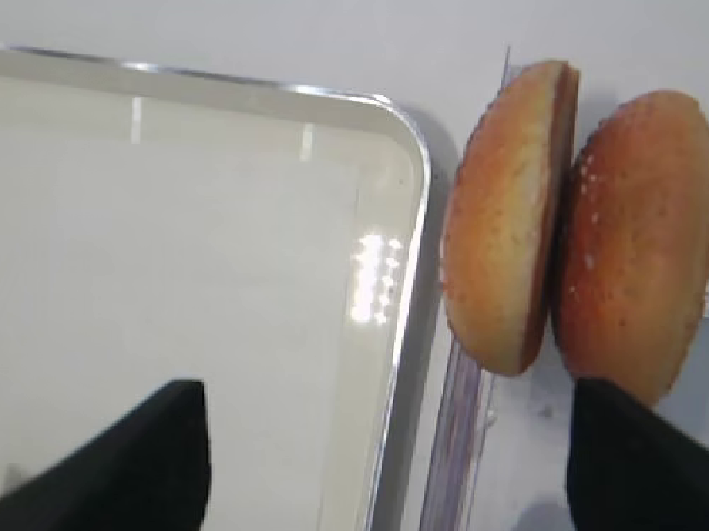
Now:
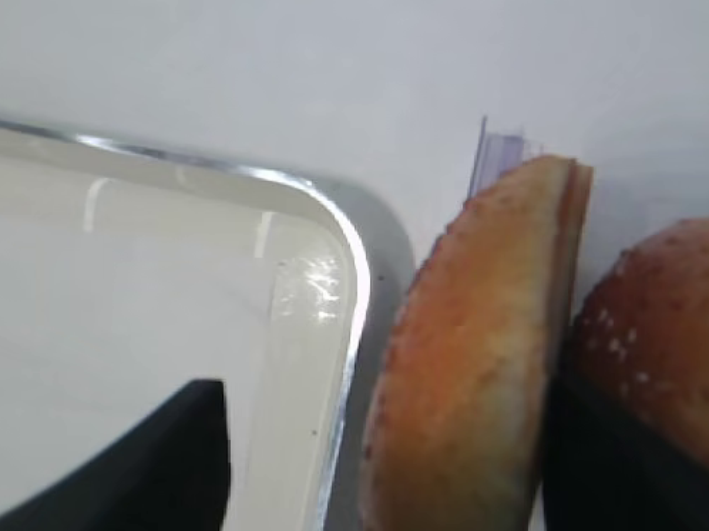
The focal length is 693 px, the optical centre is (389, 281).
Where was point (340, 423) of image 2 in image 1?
[414, 271]
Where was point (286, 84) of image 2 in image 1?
[367, 40]
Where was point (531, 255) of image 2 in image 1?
[540, 106]
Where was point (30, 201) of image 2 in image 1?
[182, 133]
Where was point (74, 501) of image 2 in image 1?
on the gripper
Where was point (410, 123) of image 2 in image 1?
[457, 63]
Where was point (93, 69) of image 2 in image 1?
[226, 35]
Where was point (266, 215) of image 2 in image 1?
[354, 135]
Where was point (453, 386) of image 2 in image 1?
[496, 180]
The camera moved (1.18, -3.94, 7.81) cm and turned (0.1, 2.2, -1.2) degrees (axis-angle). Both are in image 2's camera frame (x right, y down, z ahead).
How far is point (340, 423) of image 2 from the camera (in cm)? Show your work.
In image 1: (414, 271)
Lens distortion: small
Corrected for the turn = (414, 271) rotated by (-0.1, -2.2, 1.2) degrees = (388, 272)
Parallax in y = 272 − 423 = -151 px
Pixels from centre = 272 − 281 = -9 px
Depth = (focal length × move down − pixels from centre × move ahead) ÷ parallax = (693 × (-3.94) − (-9) × 7.81) ÷ (-151) = (-2730.42 − (-70.29)) ÷ (-151) = -2660.13 ÷ (-151) = 17.6 cm
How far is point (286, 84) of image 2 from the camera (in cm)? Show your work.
In image 1: (367, 40)
Lens distortion: small
Corrected for the turn = (367, 40) rotated by (-0.1, -2.2, 1.2) degrees = (345, 40)
Parallax in x = 345 − 286 = 59 px
Pixels from centre = 345 − 389 = -44 px
Depth = (focal length × move right − pixels from centre × move ahead) ÷ parallax = (693 × 1.18 − (-44) × 7.81) ÷ 59 = (817.74 − (-343.64)) ÷ 59 = 1161.38 ÷ 59 = 19.7 cm
